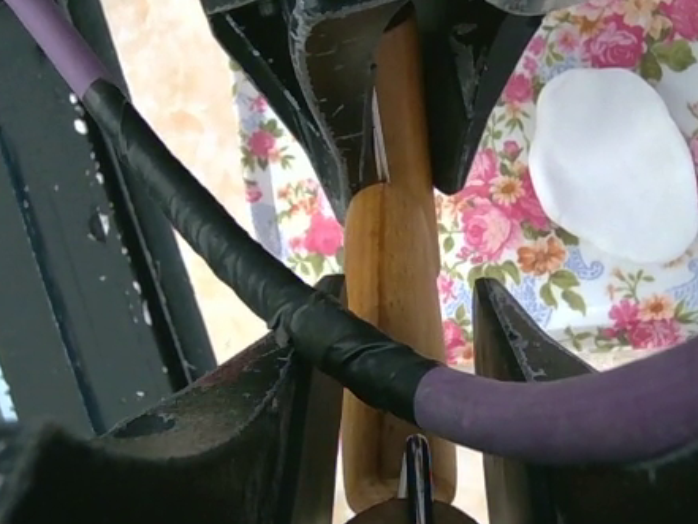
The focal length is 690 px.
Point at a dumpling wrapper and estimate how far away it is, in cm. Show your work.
Position in the image: (611, 157)
Endpoints: (614, 70), (614, 255)
Size in the image = 255 − 70 = 185 px
True size ≈ 9.4 cm
Depth = focal length × true size ÷ size in the image = 690 × 9.4 ÷ 185 = 35.1 cm
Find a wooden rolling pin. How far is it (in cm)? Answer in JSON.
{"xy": [391, 255], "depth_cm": 17.1}
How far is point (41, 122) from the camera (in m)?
0.44
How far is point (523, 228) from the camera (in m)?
0.37
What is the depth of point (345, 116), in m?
0.17
